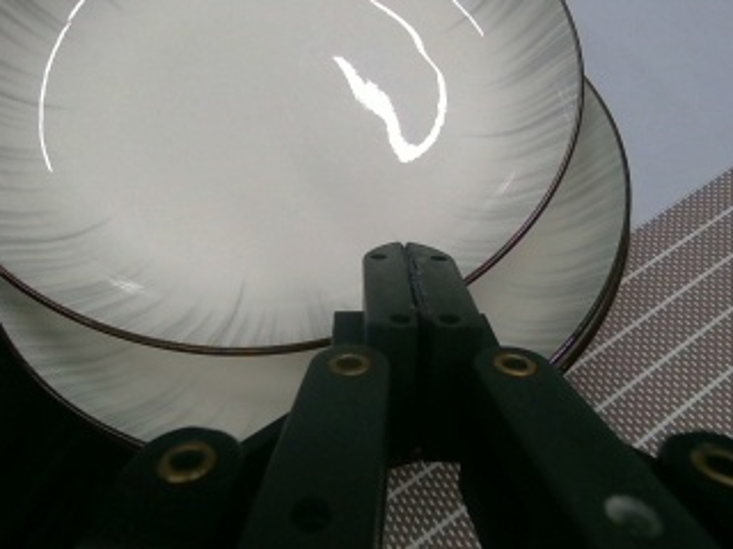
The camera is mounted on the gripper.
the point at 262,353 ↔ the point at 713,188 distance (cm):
17.1
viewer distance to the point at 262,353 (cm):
12.4
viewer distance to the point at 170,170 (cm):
16.6
